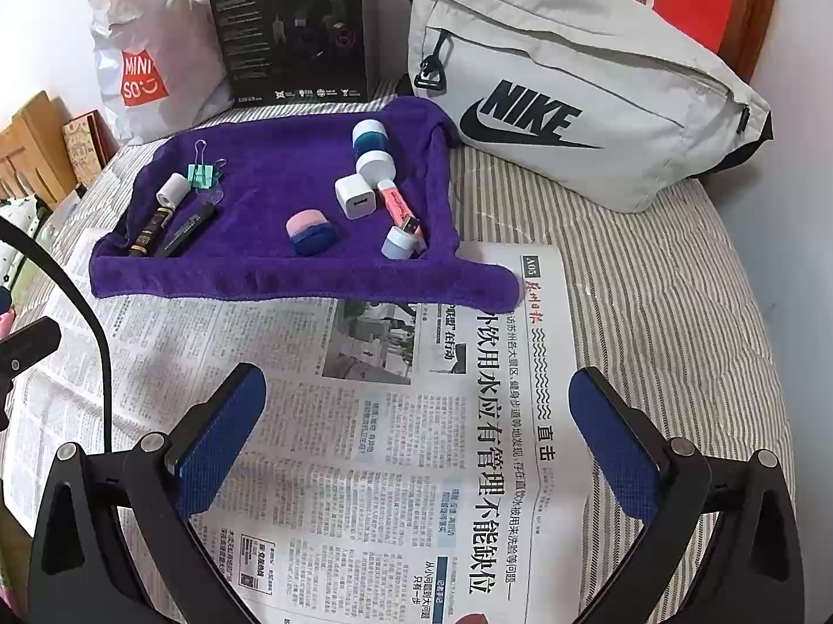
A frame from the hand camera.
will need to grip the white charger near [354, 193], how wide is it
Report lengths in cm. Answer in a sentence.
That'd be about 2.9 cm.
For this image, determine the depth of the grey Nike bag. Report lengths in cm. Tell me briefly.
26.9 cm or so.
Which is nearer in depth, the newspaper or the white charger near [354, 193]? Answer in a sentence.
The newspaper is closest.
